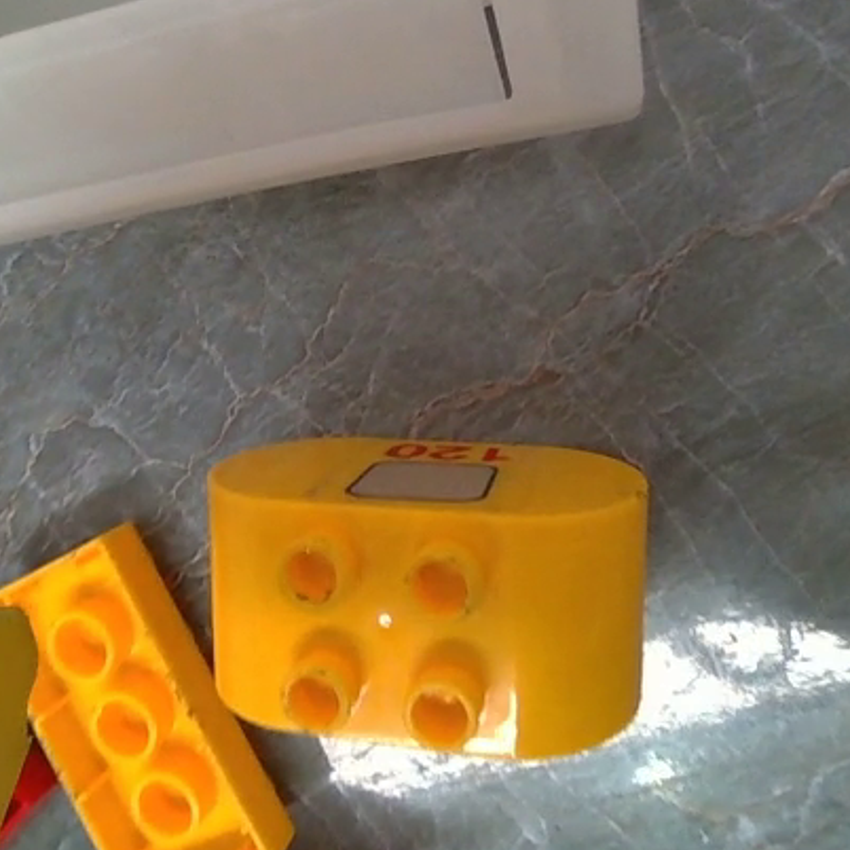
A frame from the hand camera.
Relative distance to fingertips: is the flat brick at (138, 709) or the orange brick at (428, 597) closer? orange brick
